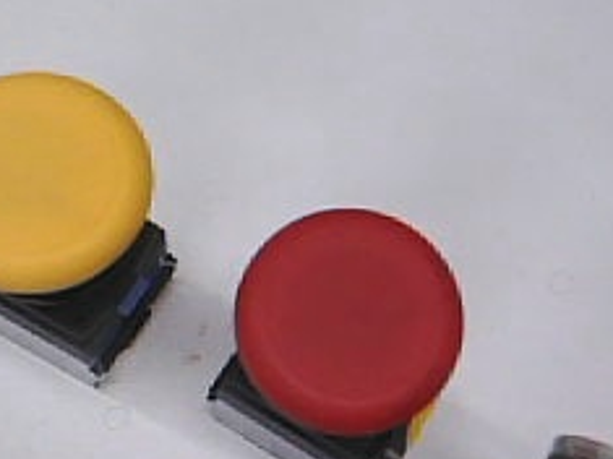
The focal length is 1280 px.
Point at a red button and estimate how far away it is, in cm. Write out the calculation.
Location: (350, 303)
Edge pixels: (236, 322), (463, 322)
Size in pixels = 463 - 236 = 227 px
Real size ~ 3.7 cm
Distance = focal length * real size / size in pixels = 1280 * 3.7 / 227 = 20.9 cm
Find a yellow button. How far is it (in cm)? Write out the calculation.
Location: (29, 165)
Edge pixels: (32, 74), (32, 293)
Size in pixels = 293 - 74 = 219 px
Real size ~ 3.8 cm
Distance = focal length * real size / size in pixels = 1280 * 3.8 / 219 = 22.2 cm
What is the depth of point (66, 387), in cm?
27.0
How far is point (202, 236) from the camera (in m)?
0.29
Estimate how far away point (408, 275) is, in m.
0.21
